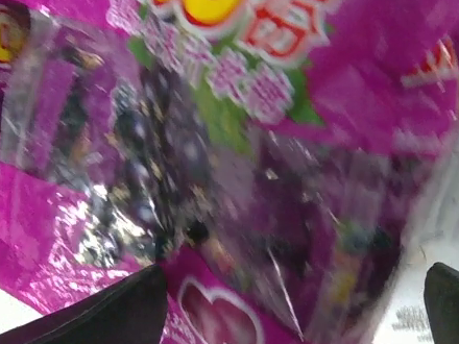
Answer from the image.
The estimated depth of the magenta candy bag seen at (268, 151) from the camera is 10.2 centimeters.
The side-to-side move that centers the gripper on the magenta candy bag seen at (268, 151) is 0.6 centimeters left.
